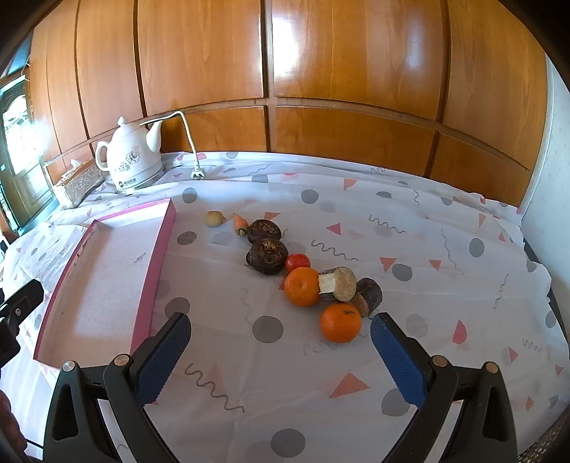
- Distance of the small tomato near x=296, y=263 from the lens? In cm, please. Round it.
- around 25 centimeters
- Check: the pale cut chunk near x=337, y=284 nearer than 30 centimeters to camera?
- yep
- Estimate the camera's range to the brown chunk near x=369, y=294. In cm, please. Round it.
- around 20 centimeters
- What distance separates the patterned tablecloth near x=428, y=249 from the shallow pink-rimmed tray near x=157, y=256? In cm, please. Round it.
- around 40 centimeters
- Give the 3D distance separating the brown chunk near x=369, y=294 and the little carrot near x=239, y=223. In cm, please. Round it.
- around 20 centimeters
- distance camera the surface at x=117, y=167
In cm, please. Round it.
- around 40 centimeters
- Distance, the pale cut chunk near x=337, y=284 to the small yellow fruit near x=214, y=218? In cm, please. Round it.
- around 22 centimeters
